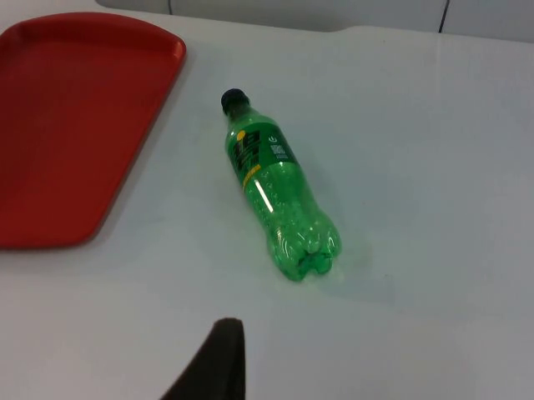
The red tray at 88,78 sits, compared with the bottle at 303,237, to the left in the photo.
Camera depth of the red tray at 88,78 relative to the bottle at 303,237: farther.
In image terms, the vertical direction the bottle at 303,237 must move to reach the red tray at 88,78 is up.
